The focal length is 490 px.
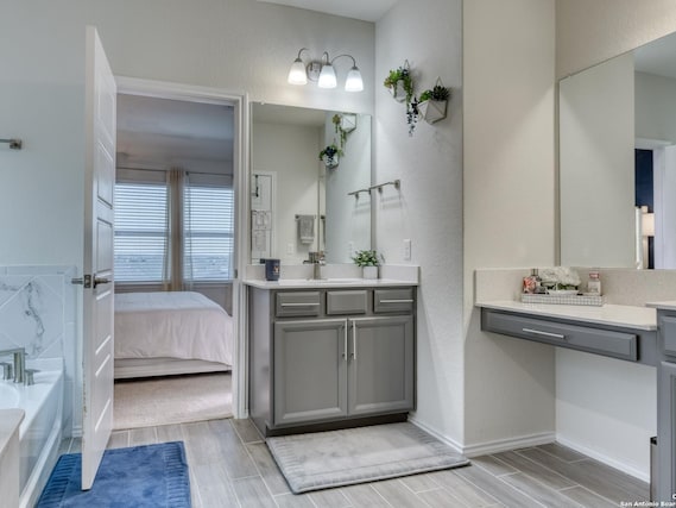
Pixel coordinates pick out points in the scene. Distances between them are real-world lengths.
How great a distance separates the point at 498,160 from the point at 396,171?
796mm

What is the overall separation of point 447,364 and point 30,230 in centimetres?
253

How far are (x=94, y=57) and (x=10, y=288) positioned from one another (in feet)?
4.85

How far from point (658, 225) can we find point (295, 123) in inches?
90.0

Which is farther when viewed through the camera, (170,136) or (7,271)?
(170,136)

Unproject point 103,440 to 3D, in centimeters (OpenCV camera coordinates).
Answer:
(-123, 98, 257)

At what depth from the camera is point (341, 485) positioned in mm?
2254

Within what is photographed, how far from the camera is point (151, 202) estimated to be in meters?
6.75

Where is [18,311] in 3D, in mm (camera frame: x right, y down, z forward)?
(-1854, 331, 2839)

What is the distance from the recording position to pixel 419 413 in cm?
299

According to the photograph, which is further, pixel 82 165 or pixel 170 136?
pixel 170 136

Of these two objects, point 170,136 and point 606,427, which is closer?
point 606,427

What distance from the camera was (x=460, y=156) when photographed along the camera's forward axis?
263 centimetres

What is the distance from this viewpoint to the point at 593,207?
2.63m

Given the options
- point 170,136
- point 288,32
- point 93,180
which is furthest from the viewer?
point 170,136

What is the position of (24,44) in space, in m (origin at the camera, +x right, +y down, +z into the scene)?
(-1.82, -1.22, 2.85)

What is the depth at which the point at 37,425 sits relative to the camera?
86.4 inches

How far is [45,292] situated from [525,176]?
2862 mm

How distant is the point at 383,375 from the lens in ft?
9.78

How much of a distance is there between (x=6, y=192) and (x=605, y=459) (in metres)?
3.58

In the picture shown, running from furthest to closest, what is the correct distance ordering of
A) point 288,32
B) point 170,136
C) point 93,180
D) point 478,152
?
point 170,136 → point 288,32 → point 478,152 → point 93,180

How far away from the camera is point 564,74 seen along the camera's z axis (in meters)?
2.76

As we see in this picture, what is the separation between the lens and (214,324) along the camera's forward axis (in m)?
4.43
